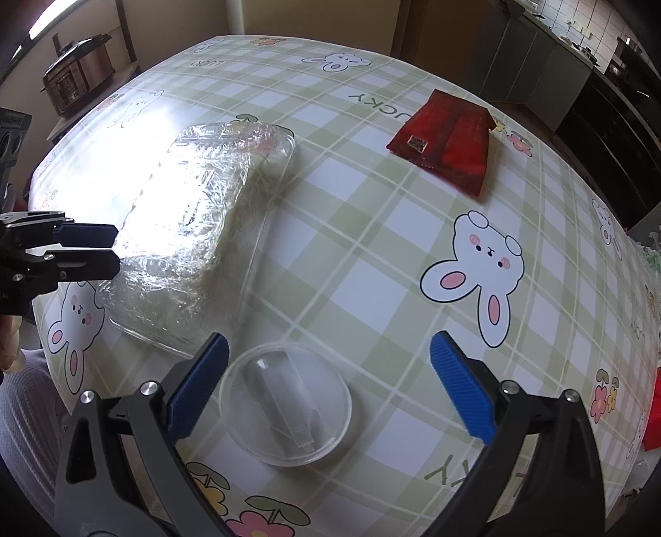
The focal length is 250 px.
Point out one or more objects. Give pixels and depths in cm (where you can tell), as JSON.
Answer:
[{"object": "round clear plastic lid", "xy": [285, 403]}, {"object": "flat red foil wrapper", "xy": [444, 141], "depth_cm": 19.3}]

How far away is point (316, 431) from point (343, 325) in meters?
0.060

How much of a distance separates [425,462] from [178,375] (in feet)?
0.436

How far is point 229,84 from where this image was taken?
248 mm

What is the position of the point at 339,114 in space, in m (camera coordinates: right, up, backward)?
(0.009, 0.146, -0.216)

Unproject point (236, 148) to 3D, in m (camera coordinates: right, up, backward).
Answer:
(-0.073, 0.090, -0.173)

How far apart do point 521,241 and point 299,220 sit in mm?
180

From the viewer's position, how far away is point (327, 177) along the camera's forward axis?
0.179 meters

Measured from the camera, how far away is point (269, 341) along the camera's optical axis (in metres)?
0.130

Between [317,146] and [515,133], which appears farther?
[515,133]

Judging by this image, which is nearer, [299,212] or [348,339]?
[348,339]

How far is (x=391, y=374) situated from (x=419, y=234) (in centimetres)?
9.1

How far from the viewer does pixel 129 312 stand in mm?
117

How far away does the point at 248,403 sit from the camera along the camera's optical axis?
0.375 feet

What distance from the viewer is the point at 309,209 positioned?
0.544ft

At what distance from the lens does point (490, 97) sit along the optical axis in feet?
3.437

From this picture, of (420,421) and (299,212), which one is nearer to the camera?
(420,421)

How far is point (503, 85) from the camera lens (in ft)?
3.169
